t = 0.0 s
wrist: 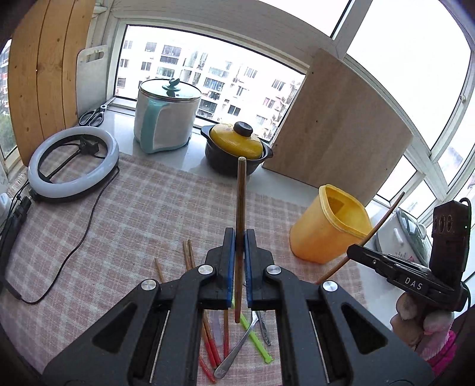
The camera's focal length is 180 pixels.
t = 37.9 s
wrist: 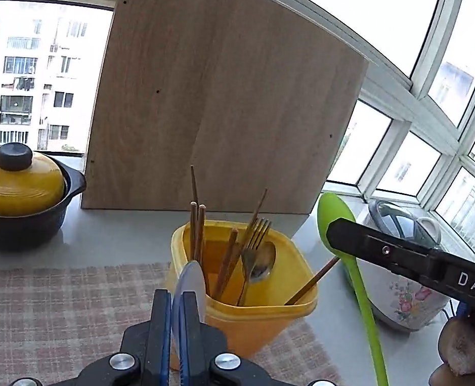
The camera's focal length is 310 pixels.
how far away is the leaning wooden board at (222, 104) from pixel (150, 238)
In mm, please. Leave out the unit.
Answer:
250
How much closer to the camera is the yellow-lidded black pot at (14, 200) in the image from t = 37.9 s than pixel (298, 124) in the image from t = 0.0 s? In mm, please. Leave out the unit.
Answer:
193
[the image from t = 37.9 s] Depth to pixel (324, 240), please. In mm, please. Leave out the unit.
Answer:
188
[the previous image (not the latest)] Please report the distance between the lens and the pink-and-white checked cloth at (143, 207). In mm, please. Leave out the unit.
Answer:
311
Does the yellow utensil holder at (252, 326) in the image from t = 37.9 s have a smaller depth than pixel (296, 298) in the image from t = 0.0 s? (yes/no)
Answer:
No
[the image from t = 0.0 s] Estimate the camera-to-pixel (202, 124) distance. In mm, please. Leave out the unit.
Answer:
584
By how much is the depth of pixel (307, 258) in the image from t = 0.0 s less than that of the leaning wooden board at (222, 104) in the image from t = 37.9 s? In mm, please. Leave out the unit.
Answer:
149
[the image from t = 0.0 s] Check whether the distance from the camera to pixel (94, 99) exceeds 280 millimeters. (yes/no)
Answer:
Yes
